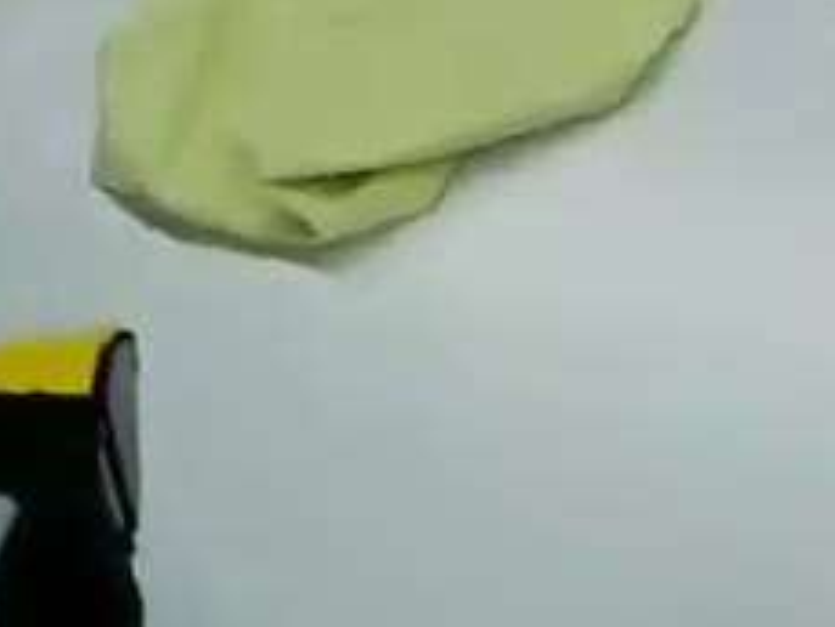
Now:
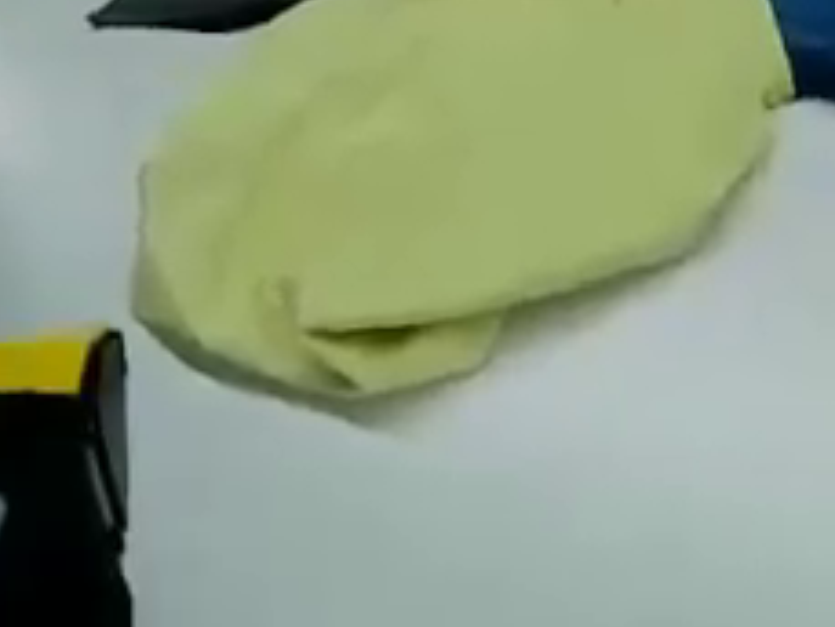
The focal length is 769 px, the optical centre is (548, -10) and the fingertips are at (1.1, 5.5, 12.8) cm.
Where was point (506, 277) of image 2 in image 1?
[454, 125]
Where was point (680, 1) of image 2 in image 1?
out of view
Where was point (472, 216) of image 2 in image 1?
[421, 67]
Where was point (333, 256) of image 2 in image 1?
[288, 113]
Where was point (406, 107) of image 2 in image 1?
out of view
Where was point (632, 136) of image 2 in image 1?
out of view
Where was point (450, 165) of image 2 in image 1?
[399, 21]
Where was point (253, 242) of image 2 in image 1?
[210, 104]
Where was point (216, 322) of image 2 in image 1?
[178, 184]
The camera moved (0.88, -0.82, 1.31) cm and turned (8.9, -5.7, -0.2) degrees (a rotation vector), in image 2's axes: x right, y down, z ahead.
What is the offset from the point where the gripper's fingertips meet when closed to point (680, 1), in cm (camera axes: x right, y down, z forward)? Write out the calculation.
In image 1: out of view, so can't triangulate
Estimated depth ≈ 35.8 cm
Right of the camera = (x - centre x) × depth / focal length = (680 - 548) × 35.8 / 769 = 6.1 cm
Down from the camera = (y - centre y) × depth / focal length = (1 - (-10)) × 35.8 / 769 = 0.5 cm
Offset = (right, down, depth) - fingertips = (6.1, 0.5, 35.8) - (1.1, 5.5, 12.8) = (5.0, -5.0, 23.0) cm
Would the fingertips close on that exact spot? no
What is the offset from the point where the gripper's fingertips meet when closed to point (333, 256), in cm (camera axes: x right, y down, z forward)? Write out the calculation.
In image 1: (288, 113)
Lens distortion: too large to triangulate
Estimated depth ≈ 27.2 cm
Right of the camera ≈ -8.2 cm
Down from the camera ≈ 10.1 cm
Offset = (right, down, depth) - fingertips = (-8.2, 10.1, 27.2) - (1.1, 5.5, 12.8) = (-9.3, 4.6, 14.4) cm
Would the fingertips close on that exact spot? no
